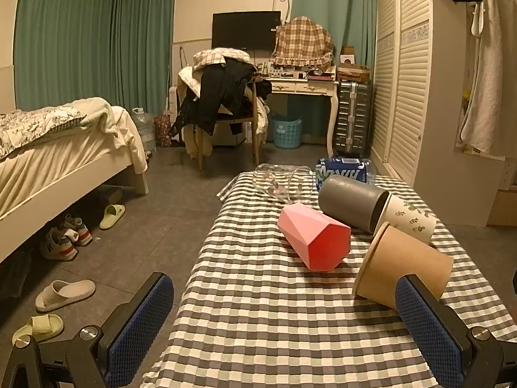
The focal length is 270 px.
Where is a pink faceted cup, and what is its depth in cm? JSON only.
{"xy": [316, 236], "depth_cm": 29.8}
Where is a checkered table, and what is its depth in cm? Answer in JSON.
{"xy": [275, 338], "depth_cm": 23.4}
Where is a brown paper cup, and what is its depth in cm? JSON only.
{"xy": [408, 265], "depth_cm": 23.2}
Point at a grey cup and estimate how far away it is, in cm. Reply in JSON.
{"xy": [351, 203], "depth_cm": 39.4}
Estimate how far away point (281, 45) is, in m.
2.335
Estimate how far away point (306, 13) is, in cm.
229.4
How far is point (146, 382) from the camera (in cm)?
19.4
